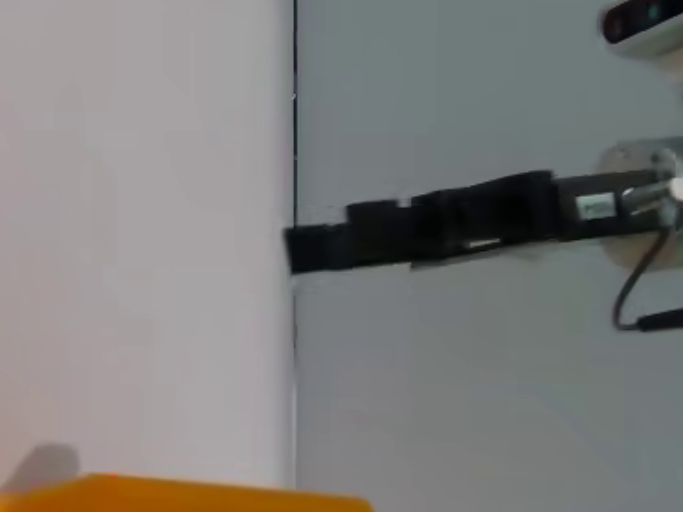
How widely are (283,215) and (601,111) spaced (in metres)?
0.272

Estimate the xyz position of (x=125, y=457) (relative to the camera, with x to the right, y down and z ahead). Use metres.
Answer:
(-0.140, 0.132, 0.731)

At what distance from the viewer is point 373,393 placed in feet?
3.042

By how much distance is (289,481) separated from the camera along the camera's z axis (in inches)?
37.11

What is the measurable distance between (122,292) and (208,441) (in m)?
0.155

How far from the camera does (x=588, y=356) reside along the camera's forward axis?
33.97 inches

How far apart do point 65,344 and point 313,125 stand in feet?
1.169

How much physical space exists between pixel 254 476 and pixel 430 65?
0.363 meters

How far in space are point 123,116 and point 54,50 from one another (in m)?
0.077

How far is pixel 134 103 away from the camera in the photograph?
2.447ft

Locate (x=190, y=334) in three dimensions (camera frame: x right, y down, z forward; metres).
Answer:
(-0.109, 0.057, 0.803)

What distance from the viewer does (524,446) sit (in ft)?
2.880

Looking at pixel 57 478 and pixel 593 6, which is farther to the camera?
pixel 593 6

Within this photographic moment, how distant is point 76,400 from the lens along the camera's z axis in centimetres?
68.4

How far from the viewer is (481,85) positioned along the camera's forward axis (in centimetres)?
90.2

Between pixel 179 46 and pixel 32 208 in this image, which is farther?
pixel 179 46

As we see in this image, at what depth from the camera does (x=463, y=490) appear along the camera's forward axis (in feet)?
2.936

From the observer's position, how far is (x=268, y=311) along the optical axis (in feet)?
2.993

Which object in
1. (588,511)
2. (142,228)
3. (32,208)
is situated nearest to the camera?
(32,208)

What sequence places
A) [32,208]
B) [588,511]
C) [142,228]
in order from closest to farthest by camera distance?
[32,208] → [142,228] → [588,511]

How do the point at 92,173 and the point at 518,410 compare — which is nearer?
the point at 92,173

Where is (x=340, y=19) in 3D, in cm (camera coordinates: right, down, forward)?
(-0.1, -20.3, 95.2)

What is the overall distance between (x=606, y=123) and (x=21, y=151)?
0.448m
